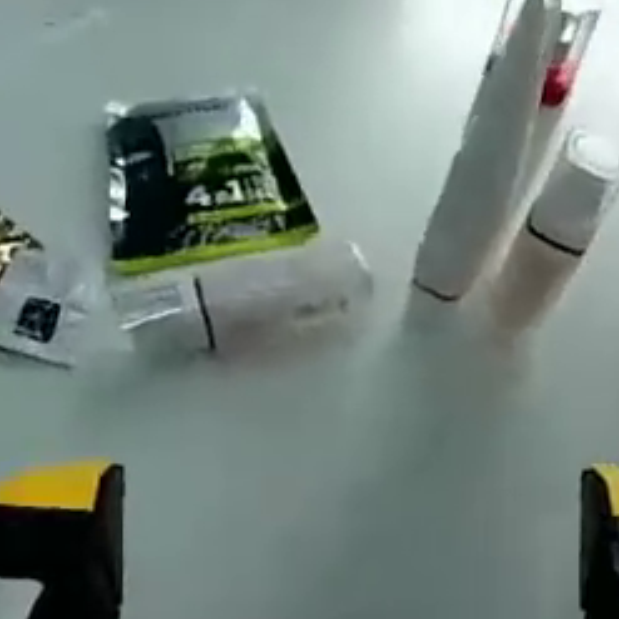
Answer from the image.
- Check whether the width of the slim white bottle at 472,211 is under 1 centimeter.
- no
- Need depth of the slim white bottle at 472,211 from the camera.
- 20.6 centimeters
